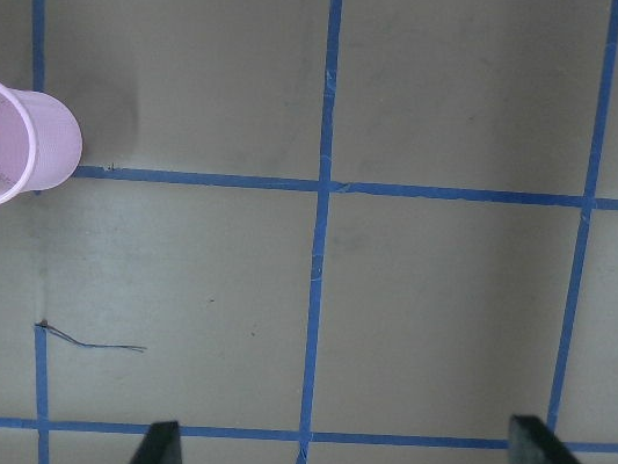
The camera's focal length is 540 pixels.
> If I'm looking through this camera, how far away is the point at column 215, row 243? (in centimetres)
47.9 centimetres.
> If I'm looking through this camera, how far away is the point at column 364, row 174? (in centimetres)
47.3 centimetres.
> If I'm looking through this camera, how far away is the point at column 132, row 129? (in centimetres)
45.8 centimetres.
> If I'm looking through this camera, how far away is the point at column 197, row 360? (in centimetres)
49.7 centimetres.
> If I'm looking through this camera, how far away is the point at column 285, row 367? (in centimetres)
50.2 centimetres.
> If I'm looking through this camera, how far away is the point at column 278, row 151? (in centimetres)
46.7 centimetres.
